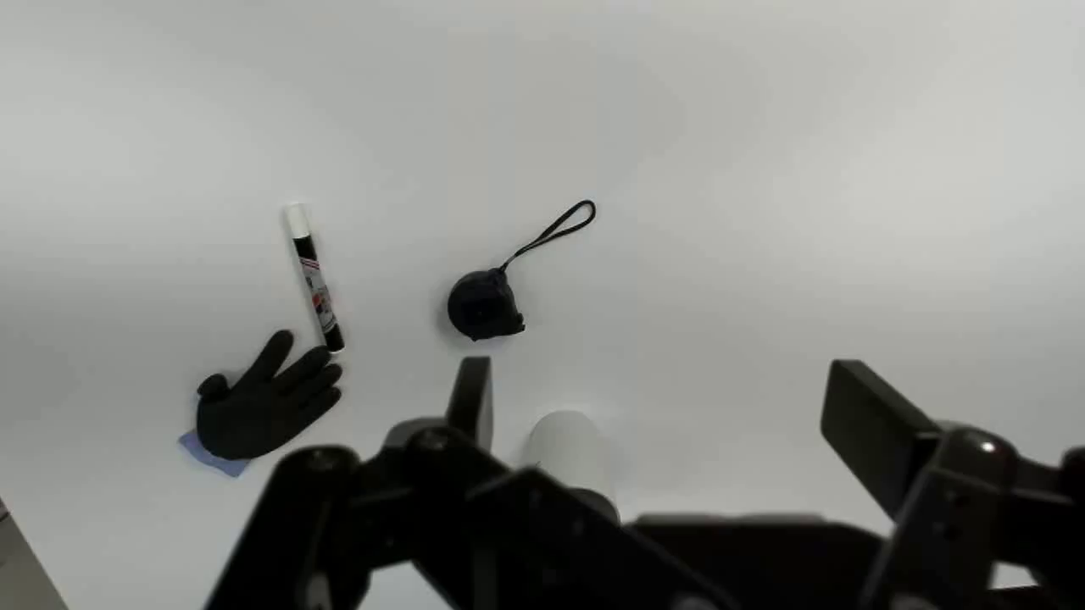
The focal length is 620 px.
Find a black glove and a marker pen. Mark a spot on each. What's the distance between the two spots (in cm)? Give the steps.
Black glove: pixel (254, 410), depth ≈ 61.6 cm
Marker pen: pixel (317, 278), depth ≈ 56.9 cm
Difference across the image ≈ 15.1 cm
Depth difference = 61.6 - 56.9 = 4.7 cm
Straight-line distance = sqrt(difference across the image^2 + depth difference^2) = sqrt(15.1^2 + 4.7^2) = 15.8 cm
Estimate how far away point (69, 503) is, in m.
0.683
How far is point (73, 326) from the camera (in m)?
0.594
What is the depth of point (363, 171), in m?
0.542
